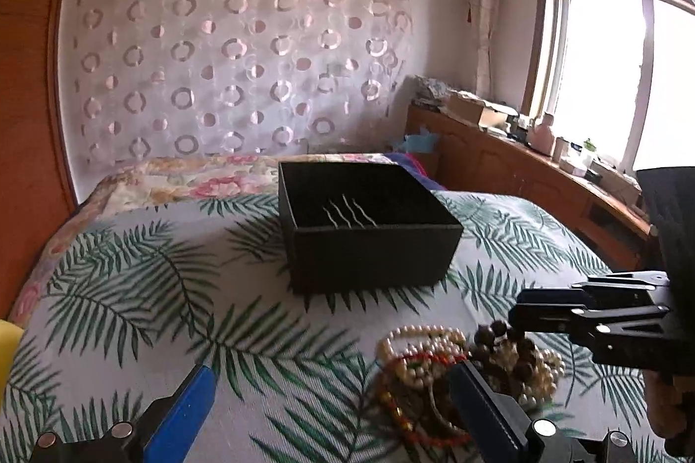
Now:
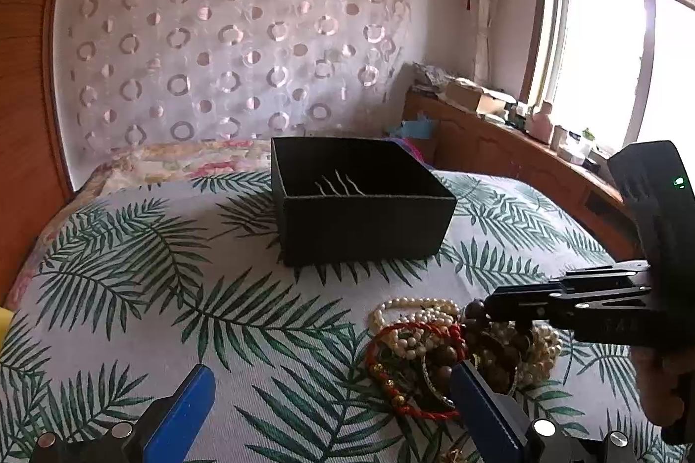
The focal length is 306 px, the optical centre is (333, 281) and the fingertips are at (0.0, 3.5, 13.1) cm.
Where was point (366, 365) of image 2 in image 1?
[376, 394]
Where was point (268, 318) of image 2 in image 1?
[279, 348]
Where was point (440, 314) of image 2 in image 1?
[447, 343]
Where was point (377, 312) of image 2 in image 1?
[386, 341]
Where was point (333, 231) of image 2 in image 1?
[343, 262]
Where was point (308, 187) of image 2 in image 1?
[317, 214]
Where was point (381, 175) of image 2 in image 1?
[389, 202]
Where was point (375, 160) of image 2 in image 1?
[383, 187]
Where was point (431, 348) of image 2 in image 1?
[438, 377]
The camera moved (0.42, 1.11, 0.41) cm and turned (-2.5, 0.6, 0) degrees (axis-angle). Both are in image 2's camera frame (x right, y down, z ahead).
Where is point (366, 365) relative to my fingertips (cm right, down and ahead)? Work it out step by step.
Match in image 1: (376, 394)
Lens distortion: too large to triangulate
Depth ≈ 16.2 cm
Right of the camera ≈ 1.8 cm
Down from the camera ≈ 4.6 cm
From the fingertips = (right, down, depth) - fingertips = (1.8, 4.6, 16.2) - (0.0, 3.5, 13.1) = (1.8, 1.1, 3.1) cm
Between the fingers? no
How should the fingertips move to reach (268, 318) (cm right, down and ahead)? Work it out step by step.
Match in image 1: (279, 348)
Lens distortion: too large to triangulate
Depth ≈ 18.1 cm
Right of the camera = (x - centre x) · depth / focal length = (268 - 333) · 18.1 / 306 = -3.8 cm
Down from the camera = (y - centre y) · depth / focal length = (318 - 281) · 18.1 / 306 = 2.2 cm
From the fingertips = (right, down, depth) - fingertips = (-3.8, 2.2, 18.1) - (0.0, 3.5, 13.1) = (-3.8, -1.3, 5.0) cm
Between the fingers? no
